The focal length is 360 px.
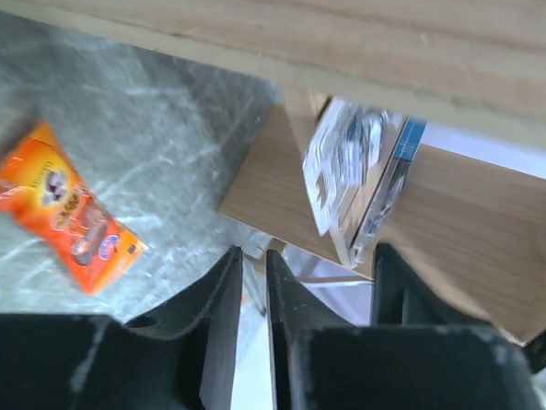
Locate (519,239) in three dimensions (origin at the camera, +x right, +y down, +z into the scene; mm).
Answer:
(292, 40, 425)

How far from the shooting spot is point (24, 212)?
0.800 ft

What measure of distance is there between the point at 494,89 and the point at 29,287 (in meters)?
0.354

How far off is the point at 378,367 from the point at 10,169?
269mm

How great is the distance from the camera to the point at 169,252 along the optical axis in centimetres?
47.2

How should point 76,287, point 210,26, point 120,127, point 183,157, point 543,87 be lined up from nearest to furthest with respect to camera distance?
point 543,87 → point 210,26 → point 120,127 → point 76,287 → point 183,157

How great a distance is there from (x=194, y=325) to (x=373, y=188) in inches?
12.82

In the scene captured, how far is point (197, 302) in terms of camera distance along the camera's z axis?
3.45 inches

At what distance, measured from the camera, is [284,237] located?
1.644 ft

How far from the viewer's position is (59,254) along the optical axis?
28.9 cm

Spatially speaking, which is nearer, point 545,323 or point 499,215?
point 545,323

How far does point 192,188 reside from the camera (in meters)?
0.467

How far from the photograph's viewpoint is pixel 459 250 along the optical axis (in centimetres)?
43.9

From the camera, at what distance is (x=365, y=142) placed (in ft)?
0.758

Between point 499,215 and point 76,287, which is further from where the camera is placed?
point 499,215

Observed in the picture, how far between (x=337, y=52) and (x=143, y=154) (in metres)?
0.300

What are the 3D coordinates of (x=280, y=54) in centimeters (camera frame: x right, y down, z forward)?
(0.2, -4.7, 11.4)

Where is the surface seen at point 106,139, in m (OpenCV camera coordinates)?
(-0.149, -0.058, 0.321)

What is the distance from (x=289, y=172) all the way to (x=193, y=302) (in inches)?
17.78

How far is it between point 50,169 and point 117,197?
0.107 metres

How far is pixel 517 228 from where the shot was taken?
430 mm

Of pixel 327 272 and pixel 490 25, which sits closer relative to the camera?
pixel 490 25

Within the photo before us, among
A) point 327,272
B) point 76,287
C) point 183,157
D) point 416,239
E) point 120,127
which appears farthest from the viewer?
point 327,272
